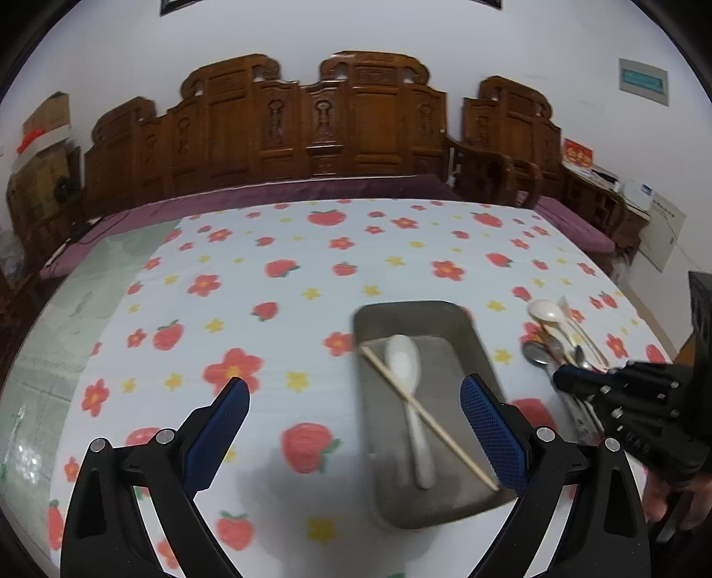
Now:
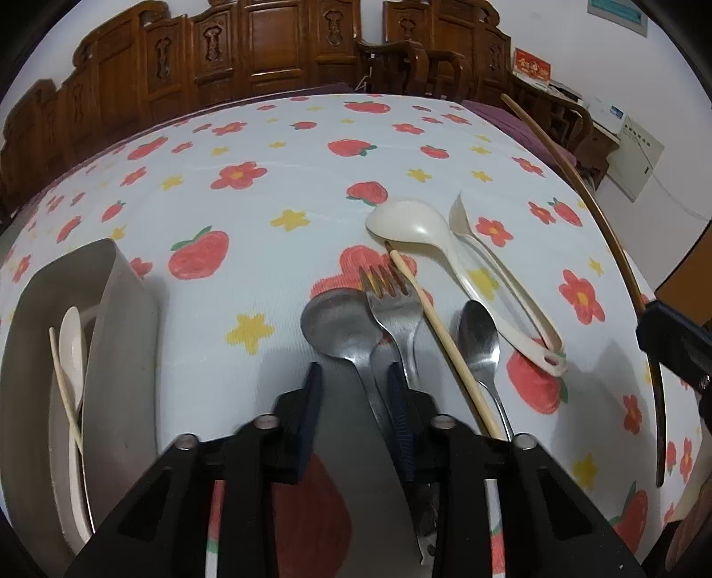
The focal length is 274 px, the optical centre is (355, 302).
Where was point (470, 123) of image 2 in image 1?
[549, 234]
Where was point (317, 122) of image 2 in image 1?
[468, 233]
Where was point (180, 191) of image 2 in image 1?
[410, 272]
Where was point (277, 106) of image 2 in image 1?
[427, 209]
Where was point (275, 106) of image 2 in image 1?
[424, 208]
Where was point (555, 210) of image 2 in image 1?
[603, 300]
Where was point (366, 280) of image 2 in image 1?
[540, 337]
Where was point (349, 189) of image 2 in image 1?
[512, 290]
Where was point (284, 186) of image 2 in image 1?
[481, 284]
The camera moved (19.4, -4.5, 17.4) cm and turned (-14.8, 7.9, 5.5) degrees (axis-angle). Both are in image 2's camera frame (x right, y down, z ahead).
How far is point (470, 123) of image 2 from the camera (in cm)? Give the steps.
Same point in image 1: (549, 234)
Lens distortion: too large to triangulate
Estimated depth: about 38.7 cm
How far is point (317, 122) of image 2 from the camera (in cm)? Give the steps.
Same point in image 1: (468, 233)
Lens distortion: too large to triangulate
Estimated depth: about 31.8 cm
